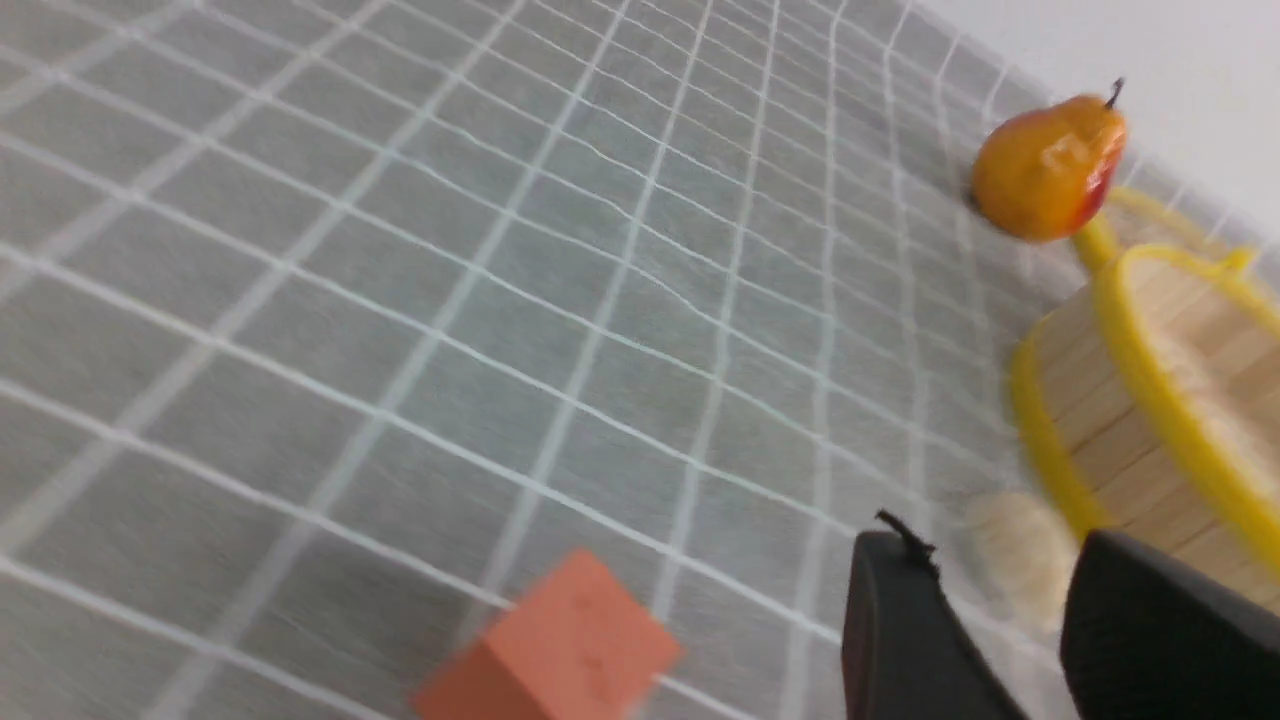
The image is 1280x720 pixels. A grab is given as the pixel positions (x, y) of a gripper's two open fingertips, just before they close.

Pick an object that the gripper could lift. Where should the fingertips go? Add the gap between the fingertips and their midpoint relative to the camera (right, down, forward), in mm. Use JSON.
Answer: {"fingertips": [[972, 509], [1054, 556]], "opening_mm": 39, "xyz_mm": [142, 62, 349]}

